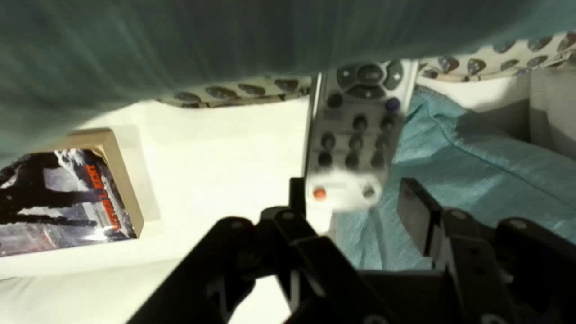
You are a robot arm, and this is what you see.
> Find the distance between the remote seen at x=353, y=131 and the camera. (Unit: cm)
14.9 centimetres
